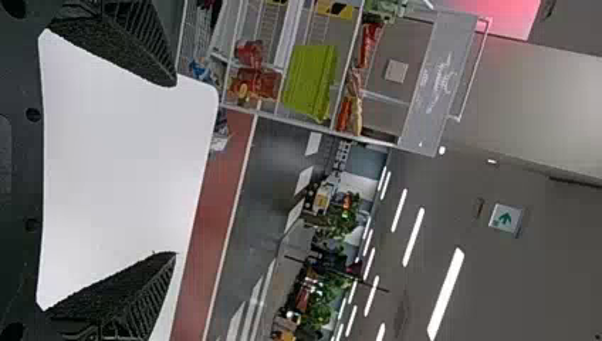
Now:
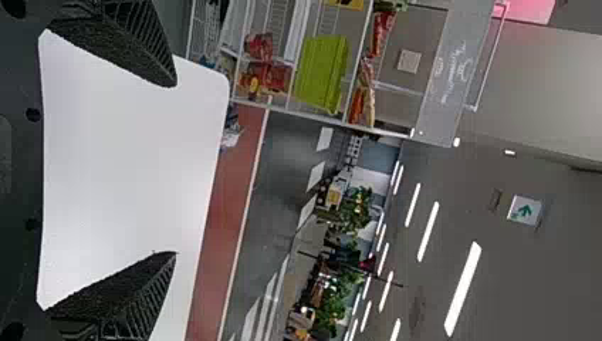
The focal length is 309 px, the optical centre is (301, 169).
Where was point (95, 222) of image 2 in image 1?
[85, 231]
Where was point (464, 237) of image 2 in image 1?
[448, 243]
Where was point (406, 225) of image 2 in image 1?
[392, 230]
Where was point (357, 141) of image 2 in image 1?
[345, 146]
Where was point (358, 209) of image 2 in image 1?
[345, 214]
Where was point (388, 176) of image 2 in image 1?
[375, 182]
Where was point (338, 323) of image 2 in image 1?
[324, 327]
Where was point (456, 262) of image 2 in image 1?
[440, 267]
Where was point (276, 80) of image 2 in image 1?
[265, 86]
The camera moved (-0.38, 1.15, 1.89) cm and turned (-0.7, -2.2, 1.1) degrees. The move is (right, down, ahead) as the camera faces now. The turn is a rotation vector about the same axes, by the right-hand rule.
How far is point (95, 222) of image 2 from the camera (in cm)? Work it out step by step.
Same point in image 1: (85, 231)
Lens distortion: small
With the camera's turn undone = (85, 231) rotated by (0.7, 2.2, -1.1) degrees = (104, 229)
Parallax in x = 104 - 95 = 9 px, too small to triangulate
Depth by eye ≈ 32.0 cm
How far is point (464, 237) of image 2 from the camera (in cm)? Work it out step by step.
Same point in image 1: (448, 243)
Lens distortion: small
With the camera's turn undone = (448, 243) rotated by (0.7, 2.2, -1.1) degrees = (464, 237)
Parallax in x = 464 - 464 = 0 px, too small to triangulate
Depth by eye ≈ 439.6 cm
